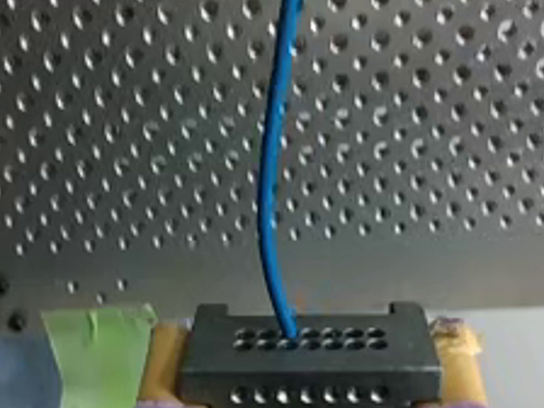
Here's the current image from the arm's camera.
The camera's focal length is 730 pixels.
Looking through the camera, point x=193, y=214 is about 0.41 meters away.
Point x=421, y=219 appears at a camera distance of 0.41 meters.
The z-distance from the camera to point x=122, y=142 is 0.38 meters.
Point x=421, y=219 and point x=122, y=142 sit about 0.17 meters from each other.
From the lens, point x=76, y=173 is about 0.40 meters away.
